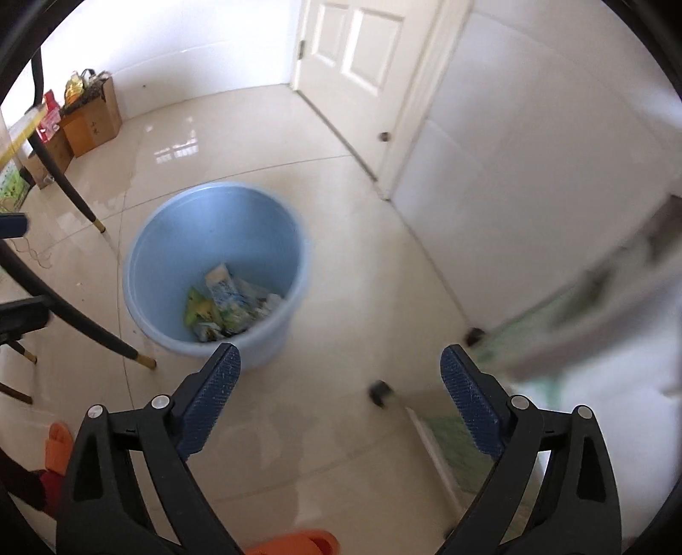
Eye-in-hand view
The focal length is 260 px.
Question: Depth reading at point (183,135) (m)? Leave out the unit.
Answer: 0.772

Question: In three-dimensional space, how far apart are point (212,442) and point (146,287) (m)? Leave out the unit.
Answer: 0.291

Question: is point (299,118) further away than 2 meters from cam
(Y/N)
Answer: N.

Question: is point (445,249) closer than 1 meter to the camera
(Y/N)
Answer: Y.

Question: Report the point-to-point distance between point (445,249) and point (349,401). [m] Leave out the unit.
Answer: 0.369

